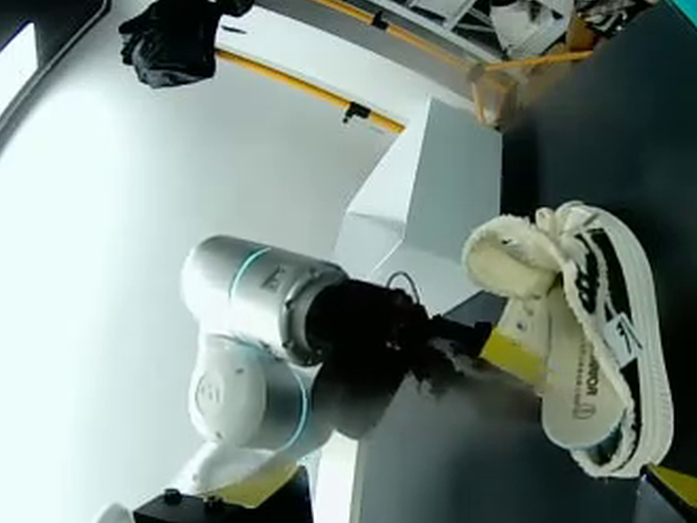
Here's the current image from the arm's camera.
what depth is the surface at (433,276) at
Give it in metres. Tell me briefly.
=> 0.58 m or so.
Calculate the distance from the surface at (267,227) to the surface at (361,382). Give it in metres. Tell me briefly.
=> About 1.60 m apart.
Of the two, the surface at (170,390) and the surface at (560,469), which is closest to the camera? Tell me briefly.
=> That's the surface at (560,469).
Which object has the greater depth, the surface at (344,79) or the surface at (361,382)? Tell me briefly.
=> The surface at (344,79) lies farther out.
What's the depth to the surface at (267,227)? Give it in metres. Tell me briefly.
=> Roughly 1.86 m from the viewpoint.
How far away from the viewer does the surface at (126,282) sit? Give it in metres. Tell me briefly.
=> 1.60 m from the camera.
